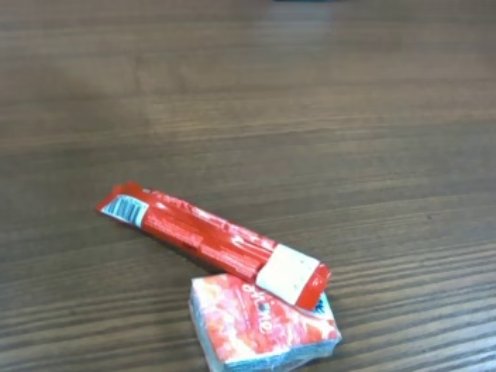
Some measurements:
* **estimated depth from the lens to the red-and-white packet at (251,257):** 25.5 cm
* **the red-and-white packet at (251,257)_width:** 2.5 cm
